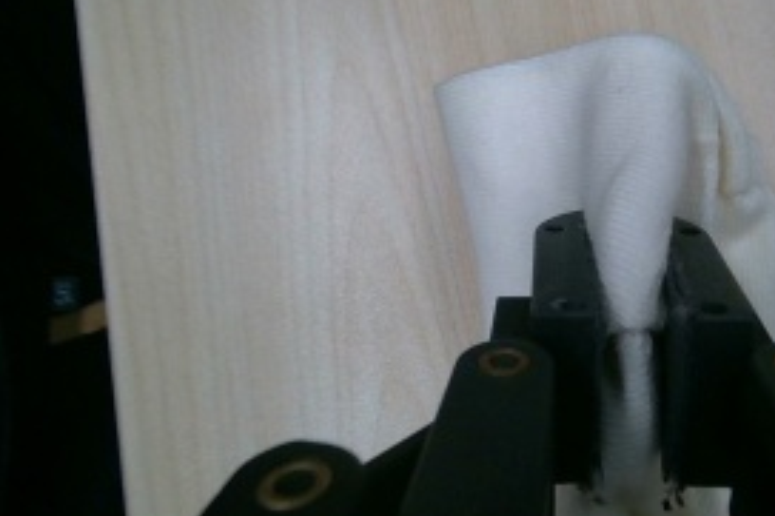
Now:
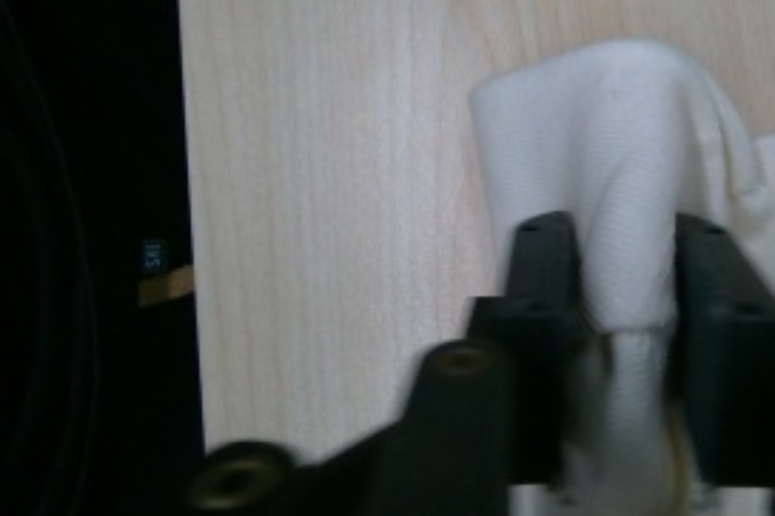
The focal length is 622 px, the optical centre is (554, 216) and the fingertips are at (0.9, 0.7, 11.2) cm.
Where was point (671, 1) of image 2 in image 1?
[521, 30]
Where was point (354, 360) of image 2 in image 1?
[261, 382]
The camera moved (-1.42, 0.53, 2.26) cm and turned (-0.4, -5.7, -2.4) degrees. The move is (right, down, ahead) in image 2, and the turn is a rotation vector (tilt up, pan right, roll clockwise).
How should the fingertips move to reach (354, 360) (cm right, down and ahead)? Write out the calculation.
In image 1: (261, 382)
Lens distortion: small
Without the rotation = (261, 382) rotated by (0.4, 5.7, 2.4) degrees = (328, 360)
Parallax in x = 328 − 354 = -26 px
Pixels from centre = 328 − 554 = -226 px
Depth = (focal length × move right − pixels from centre × move ahead) / parallax = (622 × (-1.42) − (-226) × 2.26) / (-26) = (-883.24 − (-510.76)) / (-26) = -372.48 / (-26) = 14.3 cm
Right of the camera = (x − centre x) × depth / focal length = (354 − 554) × 14.3 / 622 = -4.6 cm
Down from the camera = (y − centre y) × depth / focal length = (360 − 216) × 14.3 / 622 = 3.3 cm
Offset = (right, down, depth) − fingertips = (-4.6, 3.3, 14.3) − (0.9, 0.7, 11.2) = (-5.5, 2.6, 3.1) cm
Between the fingers? no
